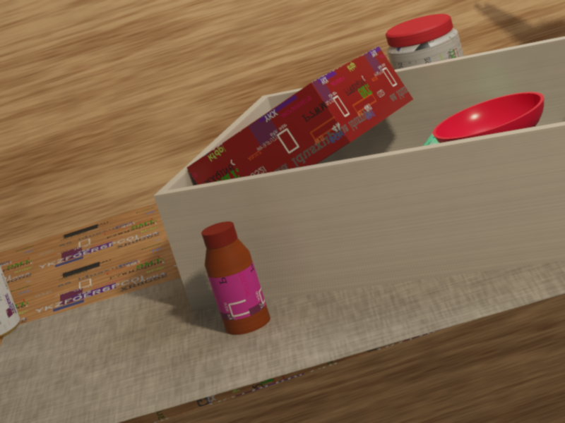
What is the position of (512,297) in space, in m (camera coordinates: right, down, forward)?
(0.191, 0.071, 1.221)

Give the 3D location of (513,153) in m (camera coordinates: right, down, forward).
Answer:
(0.195, -0.049, 1.240)

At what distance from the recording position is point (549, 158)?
4.040ft

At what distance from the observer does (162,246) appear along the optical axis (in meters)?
1.629

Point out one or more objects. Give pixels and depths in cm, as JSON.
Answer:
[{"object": "bottle", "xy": [234, 280], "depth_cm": 129.8}]

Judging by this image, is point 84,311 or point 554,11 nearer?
point 84,311

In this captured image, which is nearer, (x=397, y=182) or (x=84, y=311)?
(x=397, y=182)

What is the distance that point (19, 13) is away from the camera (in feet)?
5.995

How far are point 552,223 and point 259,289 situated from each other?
26.6 cm

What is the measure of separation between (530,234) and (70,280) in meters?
0.564

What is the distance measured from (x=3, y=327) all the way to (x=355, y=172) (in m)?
0.424

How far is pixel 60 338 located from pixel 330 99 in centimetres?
35.7

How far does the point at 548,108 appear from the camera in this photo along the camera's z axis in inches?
59.83

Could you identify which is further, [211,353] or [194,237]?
[194,237]

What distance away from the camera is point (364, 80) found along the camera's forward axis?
56.90 inches

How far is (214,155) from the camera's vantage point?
1405 mm

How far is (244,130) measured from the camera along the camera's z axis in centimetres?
138.6

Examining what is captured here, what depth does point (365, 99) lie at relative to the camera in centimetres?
142.3
